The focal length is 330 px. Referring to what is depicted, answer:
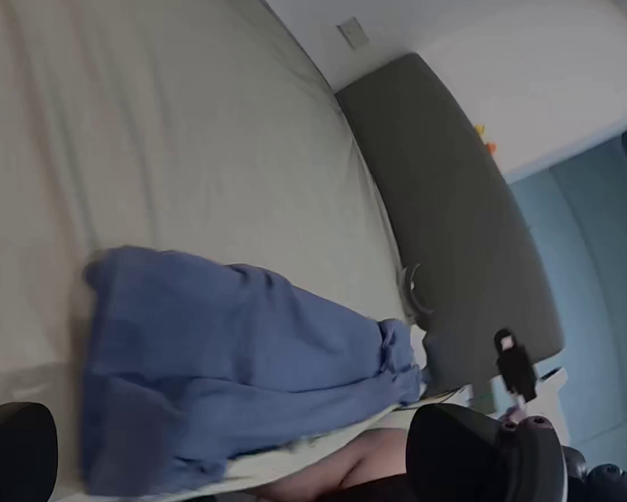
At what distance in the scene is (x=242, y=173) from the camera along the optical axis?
13.38 inches

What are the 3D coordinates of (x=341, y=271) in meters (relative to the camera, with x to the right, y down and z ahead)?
(0.050, 0.036, 0.586)

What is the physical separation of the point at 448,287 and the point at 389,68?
111.8 cm

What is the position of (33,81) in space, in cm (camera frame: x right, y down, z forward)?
(-15.5, -10.1, 12.2)

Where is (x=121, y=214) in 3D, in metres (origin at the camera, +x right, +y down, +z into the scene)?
(-0.114, -0.023, 0.171)

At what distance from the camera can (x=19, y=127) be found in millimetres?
112

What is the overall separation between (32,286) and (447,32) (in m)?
1.91

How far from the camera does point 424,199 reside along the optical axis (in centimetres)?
124.2

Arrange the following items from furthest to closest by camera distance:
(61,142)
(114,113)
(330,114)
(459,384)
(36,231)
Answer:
(330,114)
(459,384)
(114,113)
(61,142)
(36,231)

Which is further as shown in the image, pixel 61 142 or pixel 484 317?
pixel 484 317

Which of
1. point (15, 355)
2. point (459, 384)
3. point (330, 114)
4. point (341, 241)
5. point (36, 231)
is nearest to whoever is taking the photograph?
point (15, 355)

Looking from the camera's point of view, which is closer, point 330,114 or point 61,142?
point 61,142

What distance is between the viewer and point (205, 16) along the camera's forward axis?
0.40m

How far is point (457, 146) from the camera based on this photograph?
1.24 metres

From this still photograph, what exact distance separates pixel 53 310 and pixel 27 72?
0.14 metres

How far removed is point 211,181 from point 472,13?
178.6 cm

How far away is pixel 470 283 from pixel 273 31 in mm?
1035

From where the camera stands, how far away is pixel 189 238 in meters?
0.23

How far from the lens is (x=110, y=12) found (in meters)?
0.20

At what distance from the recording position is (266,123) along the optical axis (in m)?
0.47

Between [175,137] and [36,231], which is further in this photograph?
[175,137]

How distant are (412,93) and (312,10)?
0.59 meters

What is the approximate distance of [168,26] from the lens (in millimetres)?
285
